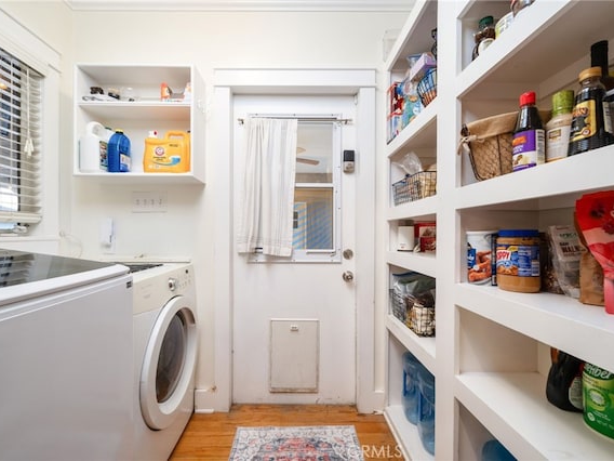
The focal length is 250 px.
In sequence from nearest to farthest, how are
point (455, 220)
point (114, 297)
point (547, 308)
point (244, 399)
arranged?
point (547, 308)
point (114, 297)
point (455, 220)
point (244, 399)

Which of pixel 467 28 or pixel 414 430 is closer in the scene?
pixel 467 28

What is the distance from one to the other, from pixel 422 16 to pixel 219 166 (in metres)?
1.27

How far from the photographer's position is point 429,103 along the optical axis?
1128 millimetres

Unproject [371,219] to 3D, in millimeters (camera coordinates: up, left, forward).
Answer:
(73, -401, 1633)

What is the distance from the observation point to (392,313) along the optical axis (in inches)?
60.3

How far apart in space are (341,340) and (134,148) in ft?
5.95

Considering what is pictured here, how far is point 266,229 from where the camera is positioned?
1.61 metres

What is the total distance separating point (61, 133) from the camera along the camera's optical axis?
147 cm

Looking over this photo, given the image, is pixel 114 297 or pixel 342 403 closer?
pixel 114 297

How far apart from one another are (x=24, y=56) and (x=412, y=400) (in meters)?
2.80

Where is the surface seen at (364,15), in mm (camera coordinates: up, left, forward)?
(1340, -354, 1605)

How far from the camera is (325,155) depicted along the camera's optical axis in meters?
1.68

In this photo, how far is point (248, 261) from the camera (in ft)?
5.41

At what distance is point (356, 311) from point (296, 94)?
4.78 feet

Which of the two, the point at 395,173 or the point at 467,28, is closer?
the point at 467,28

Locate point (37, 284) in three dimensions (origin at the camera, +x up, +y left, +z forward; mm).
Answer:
(-125, 634, 570)

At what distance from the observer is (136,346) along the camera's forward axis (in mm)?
970

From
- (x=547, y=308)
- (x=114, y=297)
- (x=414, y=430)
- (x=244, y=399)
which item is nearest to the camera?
(x=547, y=308)

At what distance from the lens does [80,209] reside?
1.57m

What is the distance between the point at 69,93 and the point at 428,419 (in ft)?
8.96

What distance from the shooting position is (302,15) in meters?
1.59

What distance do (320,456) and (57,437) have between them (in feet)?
3.81
